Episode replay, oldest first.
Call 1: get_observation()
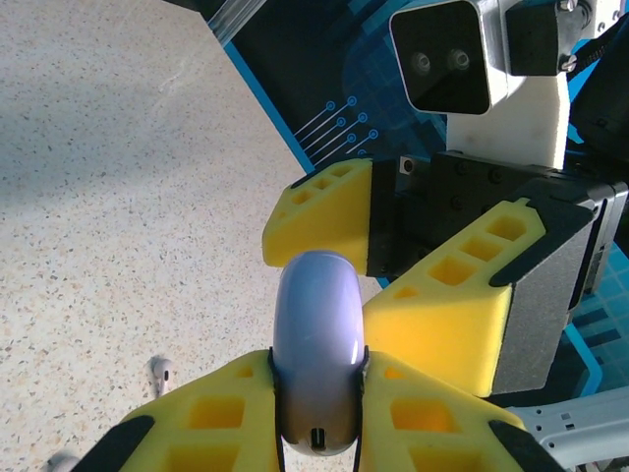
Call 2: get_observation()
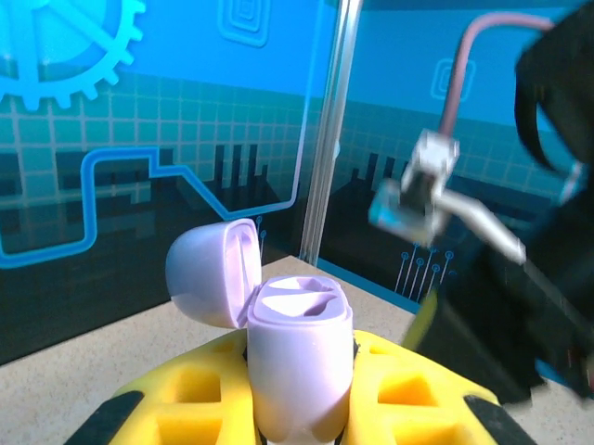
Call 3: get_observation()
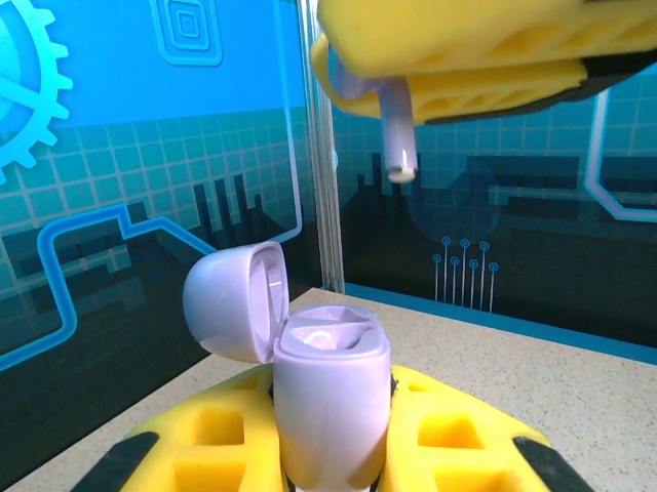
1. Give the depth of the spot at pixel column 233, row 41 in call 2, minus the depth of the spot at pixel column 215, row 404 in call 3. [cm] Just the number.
55.5
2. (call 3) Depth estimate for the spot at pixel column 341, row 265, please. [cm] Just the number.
95.2
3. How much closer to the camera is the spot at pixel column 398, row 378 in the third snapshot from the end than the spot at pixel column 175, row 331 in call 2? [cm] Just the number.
53.3
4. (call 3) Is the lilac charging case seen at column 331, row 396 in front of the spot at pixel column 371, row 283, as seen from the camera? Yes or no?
yes
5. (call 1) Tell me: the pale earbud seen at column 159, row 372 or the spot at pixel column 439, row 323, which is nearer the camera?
spot at pixel column 439, row 323
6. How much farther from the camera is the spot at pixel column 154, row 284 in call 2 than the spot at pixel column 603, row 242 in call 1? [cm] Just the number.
52.6
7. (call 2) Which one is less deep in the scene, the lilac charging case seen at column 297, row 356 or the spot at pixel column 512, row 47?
lilac charging case seen at column 297, row 356
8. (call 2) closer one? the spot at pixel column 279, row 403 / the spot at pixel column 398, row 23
spot at pixel column 279, row 403
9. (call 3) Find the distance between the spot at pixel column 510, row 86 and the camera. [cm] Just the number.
8.3
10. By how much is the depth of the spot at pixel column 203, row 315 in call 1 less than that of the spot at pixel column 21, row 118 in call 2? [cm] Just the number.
5.7
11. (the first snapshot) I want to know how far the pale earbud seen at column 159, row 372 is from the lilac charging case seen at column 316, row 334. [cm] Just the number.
27.6
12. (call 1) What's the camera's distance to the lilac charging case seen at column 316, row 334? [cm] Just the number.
7.7
